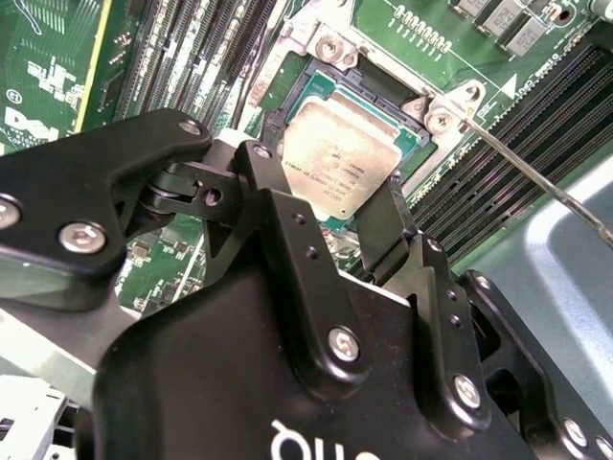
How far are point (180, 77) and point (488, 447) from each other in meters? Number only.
0.135
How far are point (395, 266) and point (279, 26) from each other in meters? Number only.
0.087
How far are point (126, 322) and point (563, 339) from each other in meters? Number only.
0.144
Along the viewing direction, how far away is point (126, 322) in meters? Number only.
0.067
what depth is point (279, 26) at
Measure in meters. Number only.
0.119
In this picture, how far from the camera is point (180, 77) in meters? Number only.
0.129
